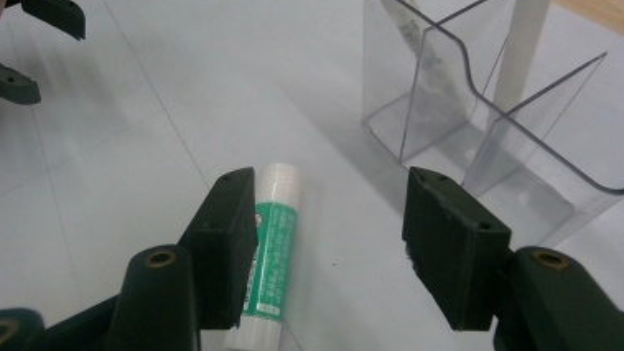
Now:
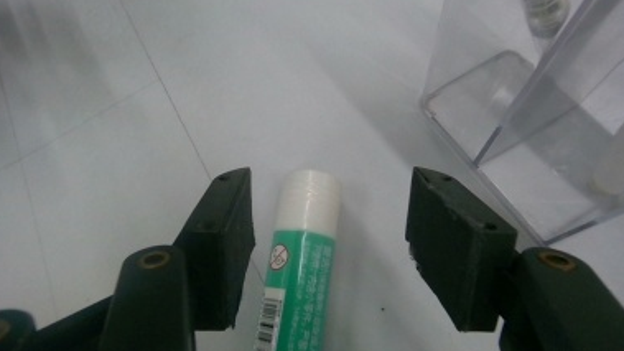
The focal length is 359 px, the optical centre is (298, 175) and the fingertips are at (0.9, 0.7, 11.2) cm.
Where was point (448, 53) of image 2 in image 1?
[375, 84]
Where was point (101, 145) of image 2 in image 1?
[116, 159]
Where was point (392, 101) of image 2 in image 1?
[342, 121]
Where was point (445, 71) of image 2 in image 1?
[377, 98]
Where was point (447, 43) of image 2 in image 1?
[372, 77]
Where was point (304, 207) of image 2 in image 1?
[272, 187]
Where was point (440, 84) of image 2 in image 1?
[375, 108]
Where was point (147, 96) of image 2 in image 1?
[154, 121]
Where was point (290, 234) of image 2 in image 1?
[264, 206]
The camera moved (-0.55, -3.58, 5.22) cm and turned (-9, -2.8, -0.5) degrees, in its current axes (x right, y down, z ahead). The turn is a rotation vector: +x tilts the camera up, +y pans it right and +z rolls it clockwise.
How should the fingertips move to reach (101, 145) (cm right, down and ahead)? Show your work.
Same point in image 1: (116, 159)
Lens distortion: small
With the camera's turn undone = (116, 159) rotated by (9, 2.8, 0.5) degrees = (135, 101)
Disparity in y = 101 − 145 = -44 px
Pixels from centre = 101 − 175 = -74 px
Depth = (focal length × move down − pixels from centre × move ahead) / disparity = (359 × (-3.58) − (-74) × 5.22) / (-44) = (-1285.22 − (-386.28)) / (-44) = -898.94 / (-44) = 20.4 cm
Right of the camera ≈ -11.3 cm
Down from the camera ≈ -1.7 cm
Offset = (right, down, depth) − fingertips = (-11.3, -1.7, 20.4) − (0.9, 0.7, 11.2) = (-12.2, -2.4, 9.2) cm
Would the fingertips close on that exact spot? no
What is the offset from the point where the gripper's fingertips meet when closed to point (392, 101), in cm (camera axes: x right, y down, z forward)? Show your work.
Same point in image 1: (342, 121)
Lens distortion: small
With the camera's turn undone = (342, 121) rotated by (9, 2.8, 0.5) degrees = (363, 61)
Disparity in y = 61 − 101 = -40 px
Pixels from centre = 61 − 175 = -114 px
Depth = (focal length × move down − pixels from centre × move ahead) / disparity = (359 × (-3.58) − (-114) × 5.22) / (-40) = (-1285.22 − (-595.08)) / (-40) = -690.14 / (-40) = 17.3 cm
Right of the camera = (x − centre x) × depth / focal length = (392 − 298) × 17.3 / 359 = 4.5 cm
Down from the camera = (y − centre y) × depth / focal length = (101 − 175) × 17.3 / 359 = -3.6 cm
Offset = (right, down, depth) − fingertips = (4.5, -3.6, 17.3) − (0.9, 0.7, 11.2) = (3.6, -4.3, 6.1) cm
Would the fingertips close on that exact spot? no
